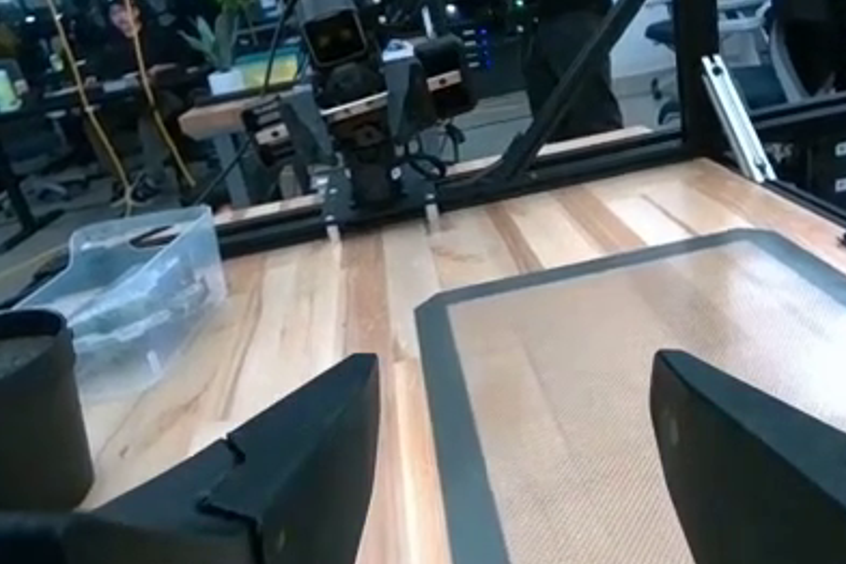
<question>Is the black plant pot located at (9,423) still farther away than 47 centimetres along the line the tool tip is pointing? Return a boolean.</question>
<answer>false</answer>
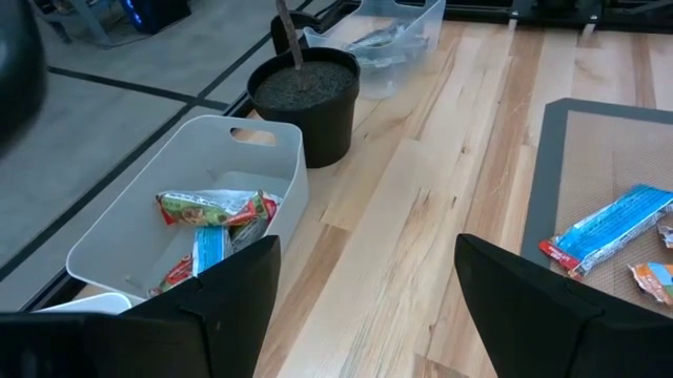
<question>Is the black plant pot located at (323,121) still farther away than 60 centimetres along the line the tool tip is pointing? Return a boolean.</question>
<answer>false</answer>
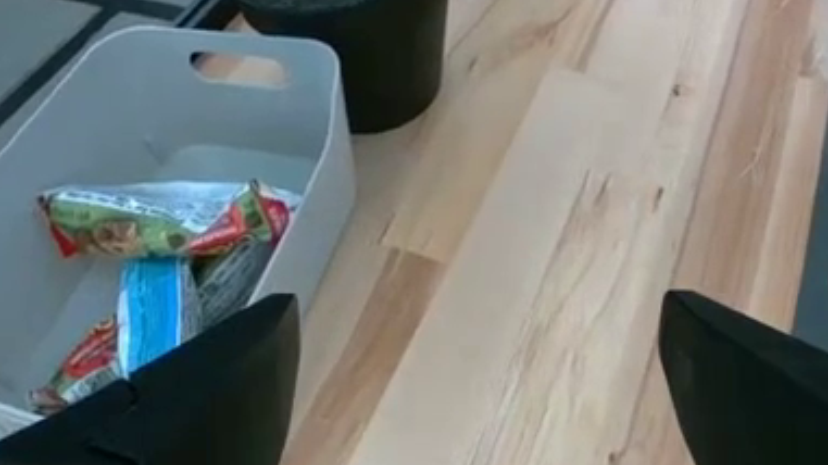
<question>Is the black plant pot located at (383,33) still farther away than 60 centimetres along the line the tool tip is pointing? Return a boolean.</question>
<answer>false</answer>
